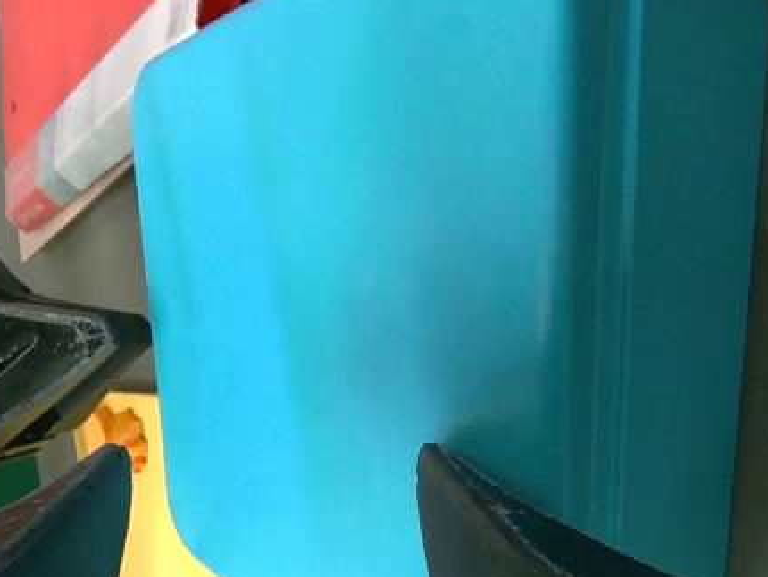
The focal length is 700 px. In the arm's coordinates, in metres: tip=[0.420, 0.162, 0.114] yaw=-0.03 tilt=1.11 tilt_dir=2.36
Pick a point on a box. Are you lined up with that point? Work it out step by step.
Box: at (399, 197)
Spot straight below the gripper: (366, 437)
Offset right in the image ≈ 0.011 m
Offset up in the image ≈ 0.054 m
Image right, in the arm's axes = (cos(yaw), sin(yaw)) = (cos(-0.03), sin(-0.03)) = (1.000, -0.030)
Image up, in the arm's axes = (-sin(yaw), cos(yaw)) = (0.030, 1.000)
Move = offset right × image right + offset up × image up = 0.011 × (1.000, -0.030) + 0.054 × (0.030, 1.000) = (0.013, 0.054) m
Target = tip + move = (0.420, 0.162) + (0.013, 0.054) = (0.433, 0.216) m
Distance to move = √(0.013² + 0.054²) = 0.056 m
Lined up (within 0.02 m)? 0.056 ≥ 0.02, so no
